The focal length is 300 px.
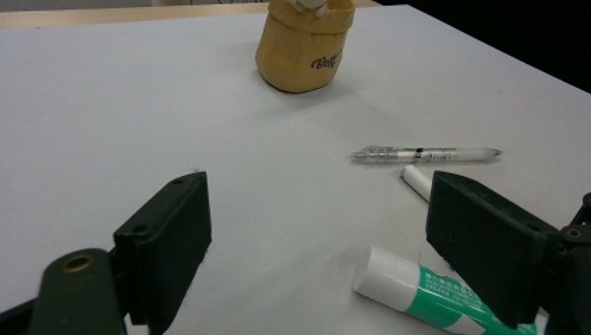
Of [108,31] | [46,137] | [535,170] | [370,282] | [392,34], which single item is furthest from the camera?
[392,34]

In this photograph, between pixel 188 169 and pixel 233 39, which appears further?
pixel 233 39

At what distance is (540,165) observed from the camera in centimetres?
28.4

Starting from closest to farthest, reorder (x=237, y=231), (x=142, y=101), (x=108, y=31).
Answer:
(x=237, y=231)
(x=142, y=101)
(x=108, y=31)

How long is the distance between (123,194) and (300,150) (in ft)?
0.41

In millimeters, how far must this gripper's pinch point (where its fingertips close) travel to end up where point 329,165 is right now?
120

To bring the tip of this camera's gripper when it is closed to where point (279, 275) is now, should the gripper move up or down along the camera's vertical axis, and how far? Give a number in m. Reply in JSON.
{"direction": "down", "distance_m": 0.050}

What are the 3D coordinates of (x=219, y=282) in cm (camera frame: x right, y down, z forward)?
(-3.9, 5.8, 15.4)

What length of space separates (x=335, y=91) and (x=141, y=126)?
18.5 cm

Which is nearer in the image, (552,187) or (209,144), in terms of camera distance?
(209,144)

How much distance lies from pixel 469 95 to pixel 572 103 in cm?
16.2

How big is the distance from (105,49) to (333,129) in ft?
0.77

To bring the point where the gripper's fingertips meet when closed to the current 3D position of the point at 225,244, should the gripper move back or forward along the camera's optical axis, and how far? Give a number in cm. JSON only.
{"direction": "forward", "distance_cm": 5.6}

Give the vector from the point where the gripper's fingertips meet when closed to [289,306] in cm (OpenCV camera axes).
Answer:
(-1.3, 6.2, 3.9)

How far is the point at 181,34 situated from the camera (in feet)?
1.13

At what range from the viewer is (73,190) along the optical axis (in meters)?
0.18

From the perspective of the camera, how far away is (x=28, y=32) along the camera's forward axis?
28.8cm

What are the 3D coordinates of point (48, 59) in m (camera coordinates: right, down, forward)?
(-0.217, -0.095, 0.264)

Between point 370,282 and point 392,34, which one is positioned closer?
point 370,282

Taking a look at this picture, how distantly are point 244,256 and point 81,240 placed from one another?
0.08m

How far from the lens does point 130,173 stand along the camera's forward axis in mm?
192

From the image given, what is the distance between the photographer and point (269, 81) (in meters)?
0.29

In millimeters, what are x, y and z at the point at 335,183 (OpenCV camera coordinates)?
(29, 11, 219)

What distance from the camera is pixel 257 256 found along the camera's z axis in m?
0.17

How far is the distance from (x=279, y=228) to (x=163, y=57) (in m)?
0.22

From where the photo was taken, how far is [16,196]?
16.7 centimetres

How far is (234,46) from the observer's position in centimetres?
34.4
